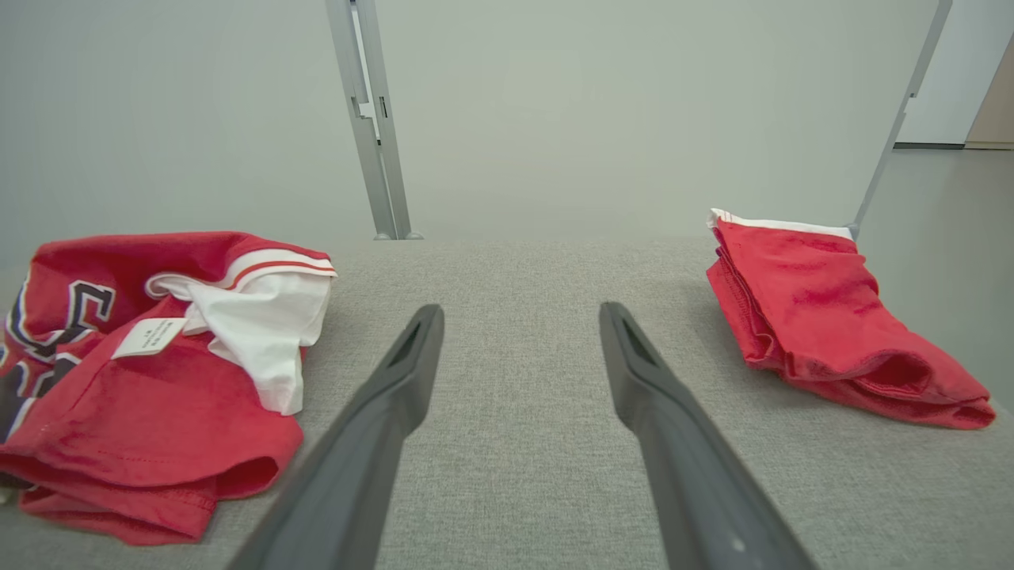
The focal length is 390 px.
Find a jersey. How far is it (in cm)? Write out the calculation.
Position in the image: (143, 381)
Edge pixels: (120, 539), (184, 232)
Size in the image = sqrt((184 - 120)^2 + (539 - 232)^2) = 314 px
Real size ≈ 16.5 cm
Distance from the camera = focal length * real size / size in the image = 390 * 16.5 / 314 = 20.5 cm
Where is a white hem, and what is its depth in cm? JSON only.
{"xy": [787, 225], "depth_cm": 31.1}
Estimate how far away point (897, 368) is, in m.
0.22
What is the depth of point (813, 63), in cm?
67.4
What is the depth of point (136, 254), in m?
0.23
